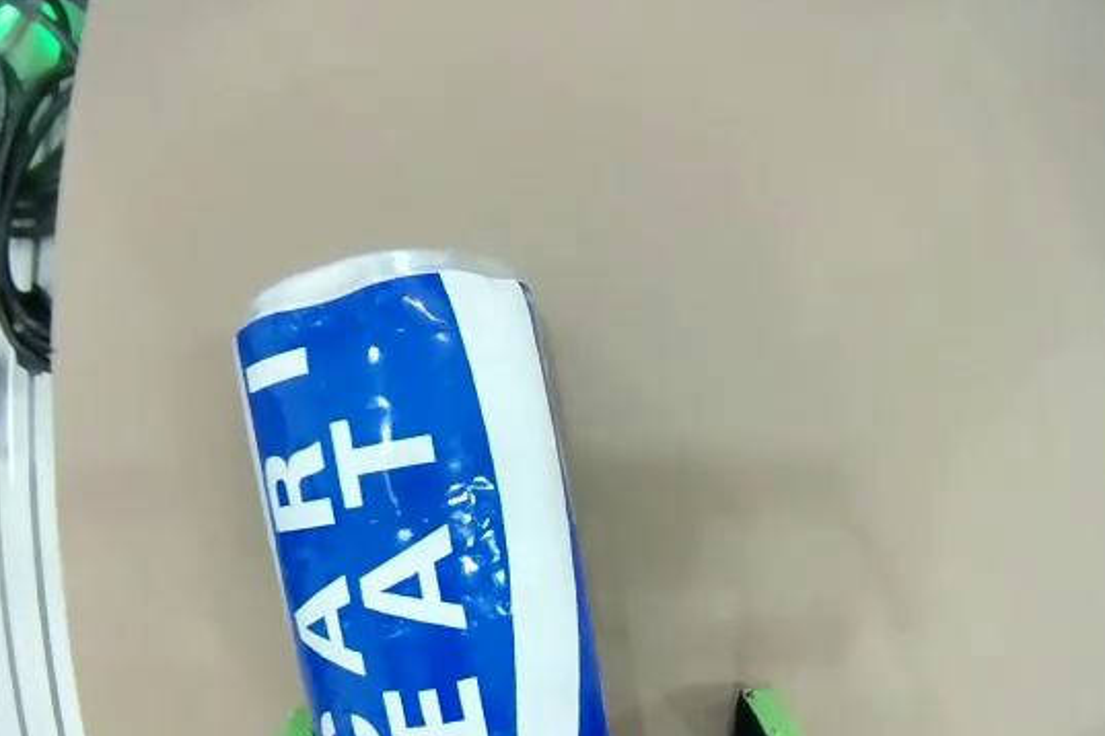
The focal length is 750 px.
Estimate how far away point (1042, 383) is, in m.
0.12
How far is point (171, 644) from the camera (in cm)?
18.2
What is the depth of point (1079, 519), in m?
0.12
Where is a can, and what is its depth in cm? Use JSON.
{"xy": [398, 401], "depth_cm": 9.7}
